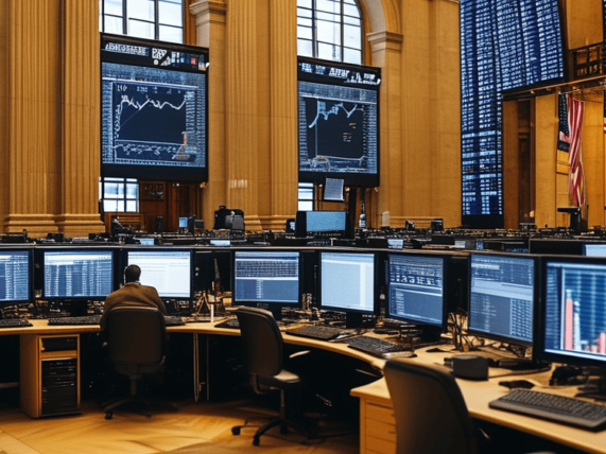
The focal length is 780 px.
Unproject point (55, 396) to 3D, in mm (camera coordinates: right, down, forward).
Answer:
(-1758, 1204, 5527)

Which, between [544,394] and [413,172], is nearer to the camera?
[544,394]

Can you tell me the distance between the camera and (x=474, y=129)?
49.4 ft

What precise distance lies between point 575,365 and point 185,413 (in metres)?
3.50

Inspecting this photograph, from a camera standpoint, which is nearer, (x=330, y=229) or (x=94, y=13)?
(x=330, y=229)

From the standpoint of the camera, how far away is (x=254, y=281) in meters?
5.53

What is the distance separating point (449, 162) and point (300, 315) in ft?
38.3

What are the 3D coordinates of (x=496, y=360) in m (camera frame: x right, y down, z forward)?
(0.91, 0.63, 3.61)

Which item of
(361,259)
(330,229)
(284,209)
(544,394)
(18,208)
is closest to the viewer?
(544,394)

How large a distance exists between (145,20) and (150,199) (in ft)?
10.3

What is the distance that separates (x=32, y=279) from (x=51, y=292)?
0.59 feet

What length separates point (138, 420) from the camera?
5.49 metres

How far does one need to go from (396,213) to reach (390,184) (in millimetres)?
629

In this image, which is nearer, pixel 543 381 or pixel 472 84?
pixel 543 381

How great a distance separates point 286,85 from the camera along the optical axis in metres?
14.1

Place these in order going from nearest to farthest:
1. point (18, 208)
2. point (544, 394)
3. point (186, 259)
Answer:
1. point (544, 394)
2. point (186, 259)
3. point (18, 208)

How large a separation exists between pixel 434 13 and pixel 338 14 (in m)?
2.19

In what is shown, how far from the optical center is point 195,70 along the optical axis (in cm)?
1322

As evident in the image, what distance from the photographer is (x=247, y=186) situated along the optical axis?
13.7 m

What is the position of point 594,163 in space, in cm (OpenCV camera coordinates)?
(558, -121, 1472)

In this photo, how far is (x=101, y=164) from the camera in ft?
40.3

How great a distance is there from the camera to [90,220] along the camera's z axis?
12.0 meters

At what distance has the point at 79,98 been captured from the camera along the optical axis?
1191 centimetres
